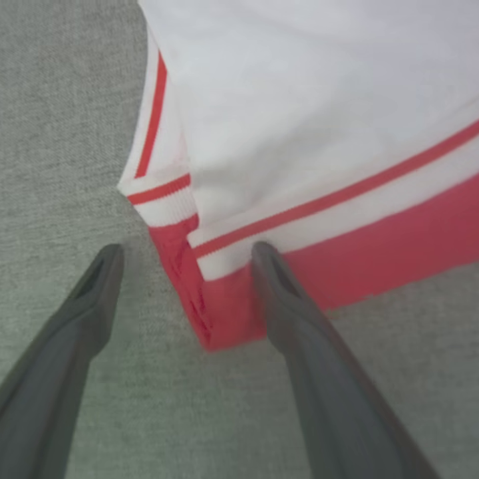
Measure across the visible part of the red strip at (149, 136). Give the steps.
Actual size ≈ 4.1 cm
Endpoints: (141, 176), (164, 64)
Size in the image = √((164 − 141)² + (176 − 64)²) = 114 px
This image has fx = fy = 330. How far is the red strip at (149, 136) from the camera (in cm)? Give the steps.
Depth = focal length × actual size / size in the image = 330 × 4.1 / 114 = 11.9 cm
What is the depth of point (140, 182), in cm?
11.2
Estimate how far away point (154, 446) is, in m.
0.106
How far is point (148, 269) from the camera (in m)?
0.110
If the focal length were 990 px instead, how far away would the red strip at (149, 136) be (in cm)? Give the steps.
Depth = focal length × actual size / size in the image = 990 × 4.1 / 114 = 35.6 cm
